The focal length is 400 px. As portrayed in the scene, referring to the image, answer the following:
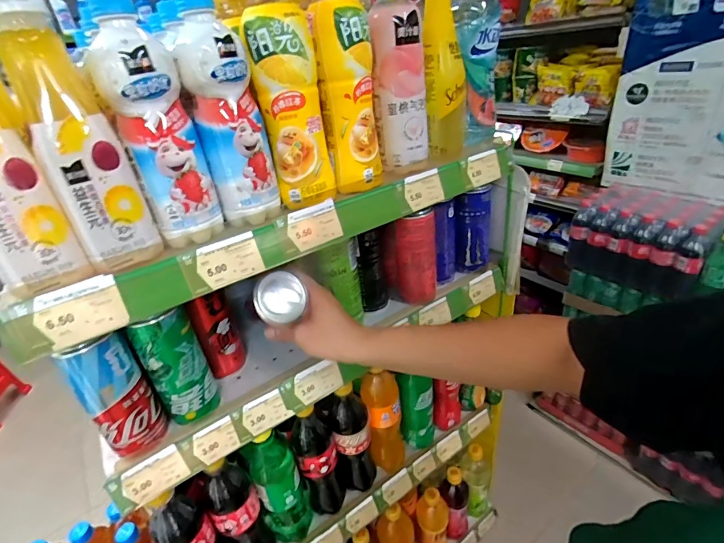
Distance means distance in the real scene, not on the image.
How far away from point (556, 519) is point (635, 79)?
1497 mm

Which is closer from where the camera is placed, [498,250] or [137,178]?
[137,178]

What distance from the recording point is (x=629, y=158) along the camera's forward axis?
136.7 centimetres

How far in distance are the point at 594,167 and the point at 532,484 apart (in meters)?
1.221

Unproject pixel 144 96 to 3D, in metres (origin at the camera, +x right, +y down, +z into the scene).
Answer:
(-0.170, -0.137, 0.310)

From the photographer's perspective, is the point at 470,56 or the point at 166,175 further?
the point at 470,56

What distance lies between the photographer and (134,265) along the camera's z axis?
34.3 centimetres

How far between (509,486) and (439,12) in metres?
1.534

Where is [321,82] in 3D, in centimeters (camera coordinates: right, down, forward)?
(-4.1, -19.3, 40.5)

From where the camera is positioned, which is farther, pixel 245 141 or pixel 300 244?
pixel 300 244

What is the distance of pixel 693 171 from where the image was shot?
47.99 inches

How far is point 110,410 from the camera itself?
38.7 cm

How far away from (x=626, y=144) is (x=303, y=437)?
56.50 inches

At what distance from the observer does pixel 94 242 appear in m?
0.319

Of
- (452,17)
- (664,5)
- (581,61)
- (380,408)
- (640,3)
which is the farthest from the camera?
(581,61)

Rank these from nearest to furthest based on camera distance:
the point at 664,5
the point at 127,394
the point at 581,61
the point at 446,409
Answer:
1. the point at 127,394
2. the point at 446,409
3. the point at 664,5
4. the point at 581,61

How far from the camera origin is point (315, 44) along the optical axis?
1.250ft

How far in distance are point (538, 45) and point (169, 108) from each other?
179.9 cm

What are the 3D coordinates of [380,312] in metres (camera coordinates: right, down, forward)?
(0.028, 0.061, 0.589)

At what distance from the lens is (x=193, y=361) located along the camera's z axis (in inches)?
16.53

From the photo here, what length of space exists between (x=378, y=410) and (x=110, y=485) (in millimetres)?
364

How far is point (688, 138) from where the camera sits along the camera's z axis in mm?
1201

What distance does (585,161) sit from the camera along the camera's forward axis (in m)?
1.613
